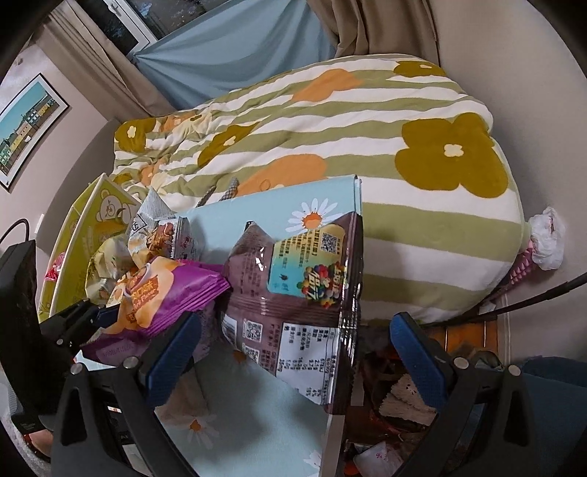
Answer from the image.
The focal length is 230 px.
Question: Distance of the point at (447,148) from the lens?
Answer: 37 cm

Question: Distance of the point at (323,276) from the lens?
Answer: 12 cm

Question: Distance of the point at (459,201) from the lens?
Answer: 33 cm

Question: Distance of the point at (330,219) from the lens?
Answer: 21 cm

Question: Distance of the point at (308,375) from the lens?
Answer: 10 cm

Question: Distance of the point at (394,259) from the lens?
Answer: 38 cm

